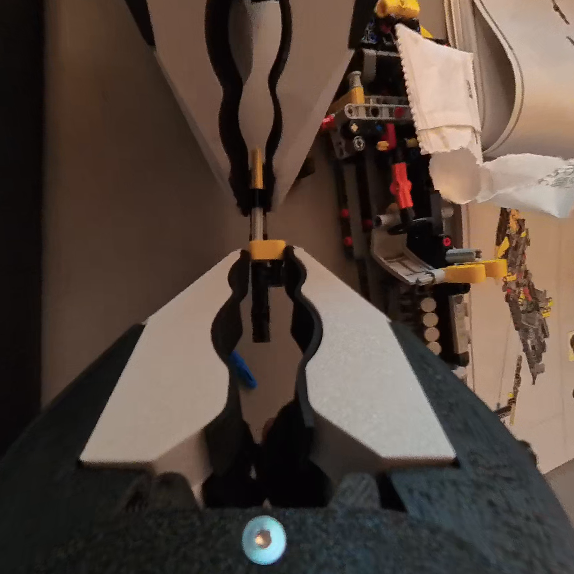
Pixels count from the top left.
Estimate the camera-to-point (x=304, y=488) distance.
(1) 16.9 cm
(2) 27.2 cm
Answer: 1
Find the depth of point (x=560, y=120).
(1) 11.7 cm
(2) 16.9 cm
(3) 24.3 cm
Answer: 3
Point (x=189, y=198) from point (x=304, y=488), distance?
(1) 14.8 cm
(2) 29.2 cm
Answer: 1
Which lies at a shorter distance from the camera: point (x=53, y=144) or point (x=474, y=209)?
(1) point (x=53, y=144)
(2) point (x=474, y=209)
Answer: 1
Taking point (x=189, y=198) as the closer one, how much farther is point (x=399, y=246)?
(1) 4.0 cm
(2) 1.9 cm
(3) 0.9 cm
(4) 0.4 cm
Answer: 1
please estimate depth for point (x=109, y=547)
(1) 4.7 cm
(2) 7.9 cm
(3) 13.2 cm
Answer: 1
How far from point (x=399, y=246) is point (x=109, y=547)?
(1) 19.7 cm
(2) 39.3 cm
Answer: 1
